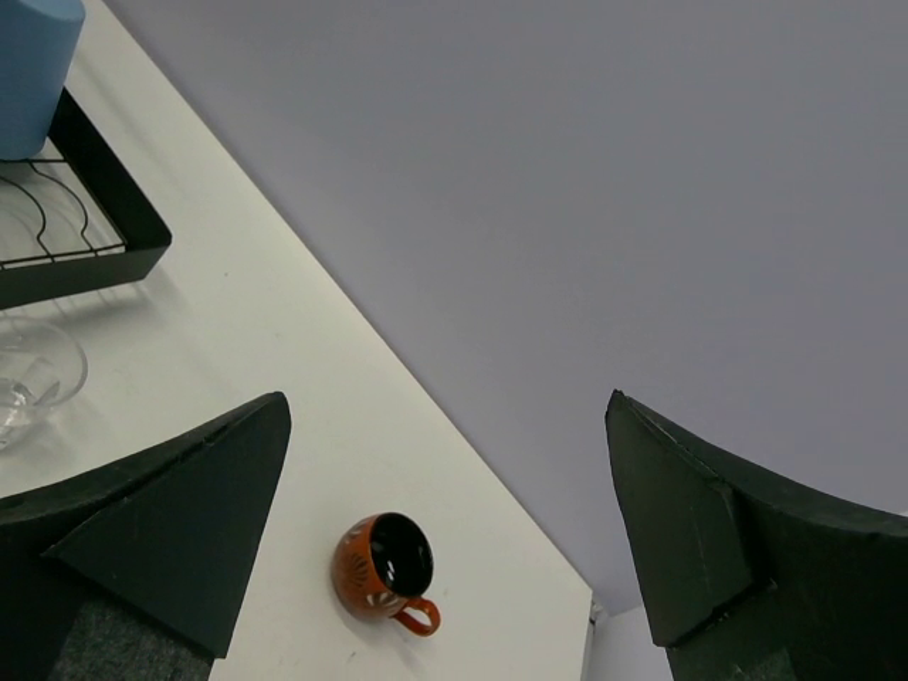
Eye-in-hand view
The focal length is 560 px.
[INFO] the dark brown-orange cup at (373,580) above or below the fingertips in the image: Below
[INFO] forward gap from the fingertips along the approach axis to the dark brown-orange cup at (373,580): 5.3 centimeters
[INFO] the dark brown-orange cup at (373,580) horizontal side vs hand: Left
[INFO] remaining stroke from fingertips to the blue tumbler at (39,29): 31.9 centimeters
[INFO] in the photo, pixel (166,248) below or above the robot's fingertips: Above
